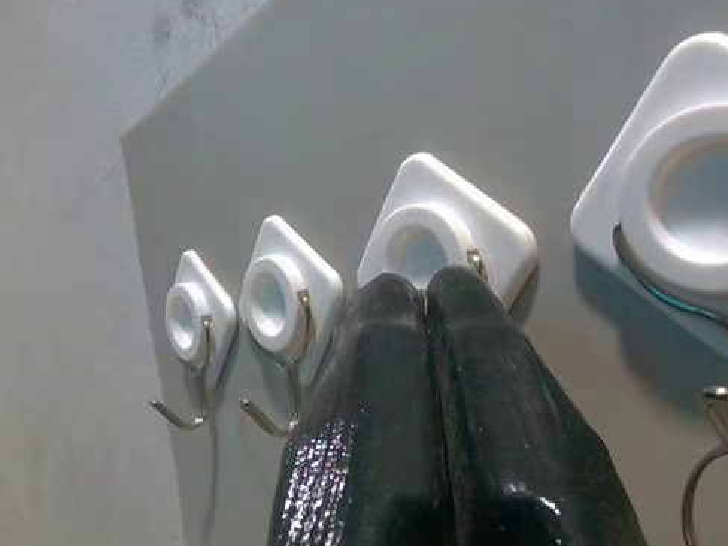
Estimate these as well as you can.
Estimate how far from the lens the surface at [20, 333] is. Roughly 451 millimetres
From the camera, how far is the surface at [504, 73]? Roughly 120 millimetres
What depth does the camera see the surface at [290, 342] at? Roughly 175 millimetres
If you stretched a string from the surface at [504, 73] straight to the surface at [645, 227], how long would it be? Roughly 45 millimetres
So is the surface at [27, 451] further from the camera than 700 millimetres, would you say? No
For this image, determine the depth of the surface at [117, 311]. Roughly 296 millimetres
